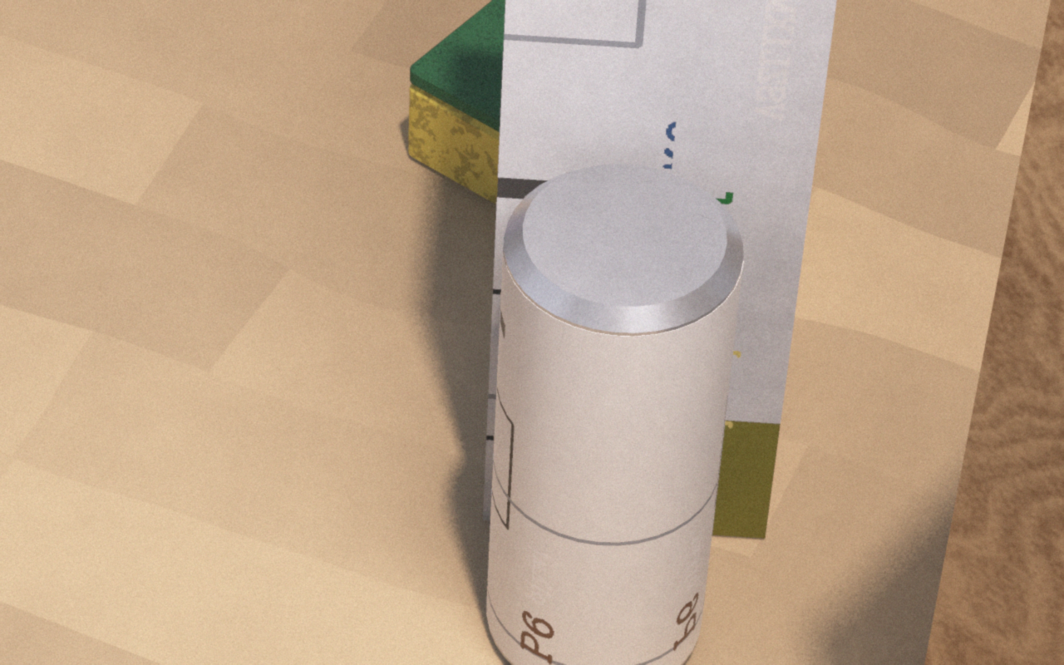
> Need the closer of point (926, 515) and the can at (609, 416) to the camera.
the can at (609, 416)
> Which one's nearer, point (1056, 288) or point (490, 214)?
point (1056, 288)
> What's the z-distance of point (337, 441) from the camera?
90.5 centimeters
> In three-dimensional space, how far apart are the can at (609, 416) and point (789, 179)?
7.2 centimeters
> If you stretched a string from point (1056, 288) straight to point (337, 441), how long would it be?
30.3 centimeters
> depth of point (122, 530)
88.1 centimeters
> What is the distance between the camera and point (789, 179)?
79.8 centimeters
